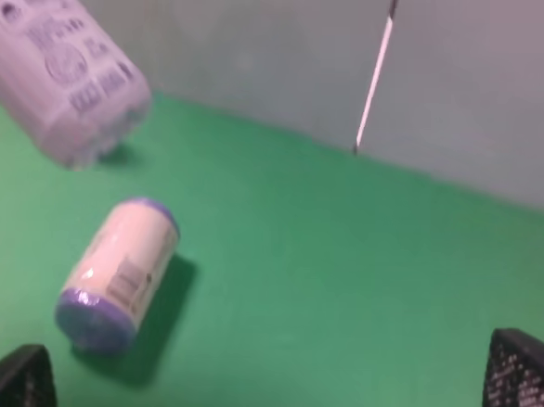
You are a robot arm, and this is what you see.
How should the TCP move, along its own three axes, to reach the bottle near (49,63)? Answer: 7.3 cm to the left, 4.6 cm up, 11.3 cm forward
